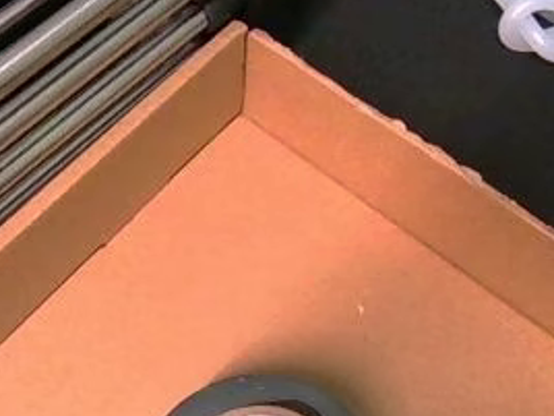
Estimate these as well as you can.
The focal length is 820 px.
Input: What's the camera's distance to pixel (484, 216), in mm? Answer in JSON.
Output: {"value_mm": 222}
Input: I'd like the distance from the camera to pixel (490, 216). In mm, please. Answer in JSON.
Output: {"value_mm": 221}
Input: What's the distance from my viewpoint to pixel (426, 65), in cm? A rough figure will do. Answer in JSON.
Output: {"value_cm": 28}
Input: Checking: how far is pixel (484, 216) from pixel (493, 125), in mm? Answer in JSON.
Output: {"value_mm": 61}
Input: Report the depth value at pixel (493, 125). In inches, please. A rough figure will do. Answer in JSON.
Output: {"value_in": 11}
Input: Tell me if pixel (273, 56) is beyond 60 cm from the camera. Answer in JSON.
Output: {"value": false}
